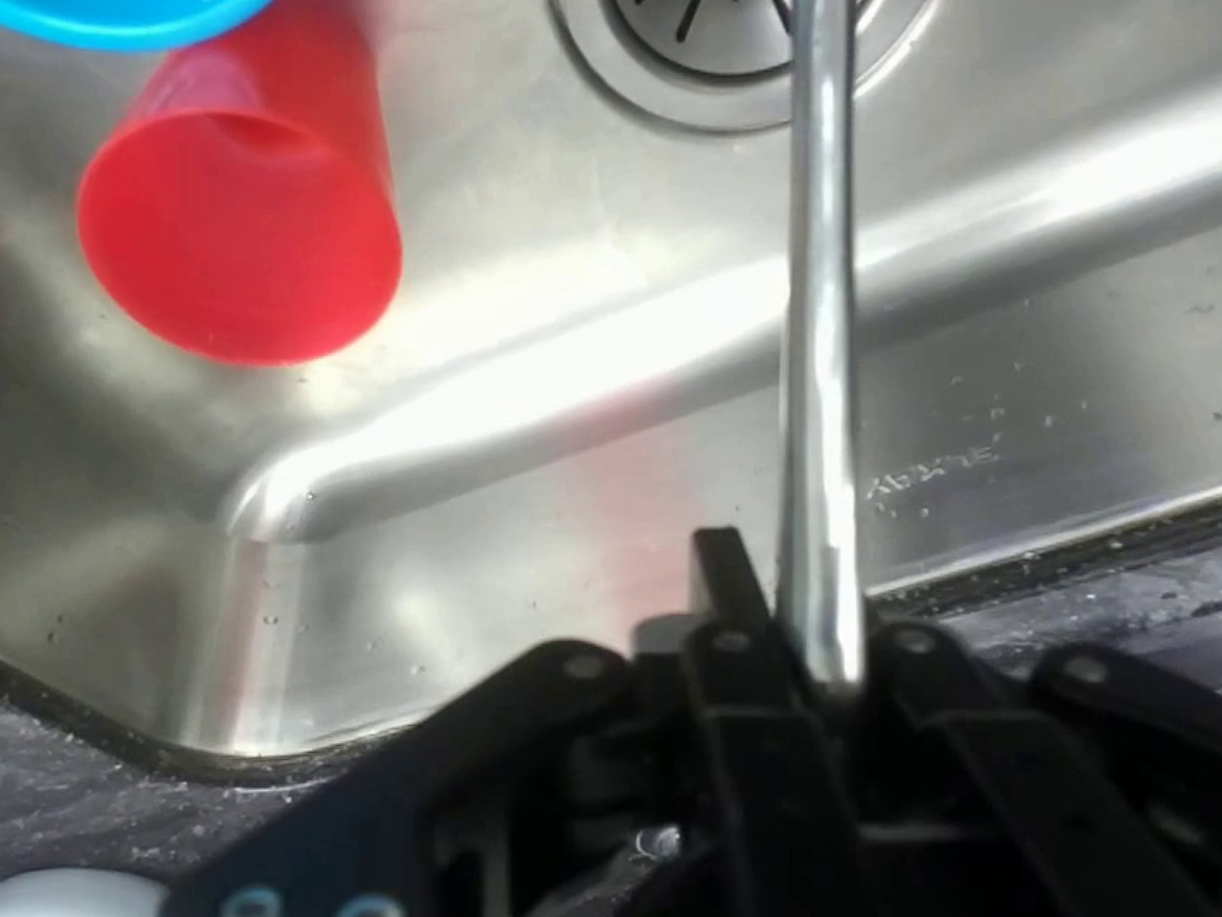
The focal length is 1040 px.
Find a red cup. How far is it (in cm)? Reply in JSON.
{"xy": [236, 219], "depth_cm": 26.1}
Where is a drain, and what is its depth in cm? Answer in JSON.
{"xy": [681, 40], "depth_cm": 31.2}
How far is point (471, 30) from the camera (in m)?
0.305
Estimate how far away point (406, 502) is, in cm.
41.7
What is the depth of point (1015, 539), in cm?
30.1
